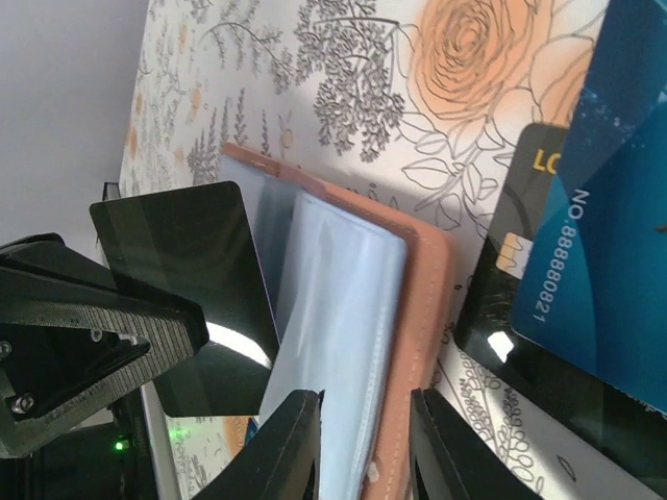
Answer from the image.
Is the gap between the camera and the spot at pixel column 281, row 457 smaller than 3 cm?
Nope
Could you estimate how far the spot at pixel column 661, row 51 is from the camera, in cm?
Approx. 7.1 cm
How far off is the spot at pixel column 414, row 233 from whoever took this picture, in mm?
Approx. 109 mm
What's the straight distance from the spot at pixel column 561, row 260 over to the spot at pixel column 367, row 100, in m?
Approx. 0.080 m
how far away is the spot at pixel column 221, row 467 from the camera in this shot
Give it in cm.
Approx. 23.8 cm
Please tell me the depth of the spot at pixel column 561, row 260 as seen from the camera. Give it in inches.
Approx. 3.3 in
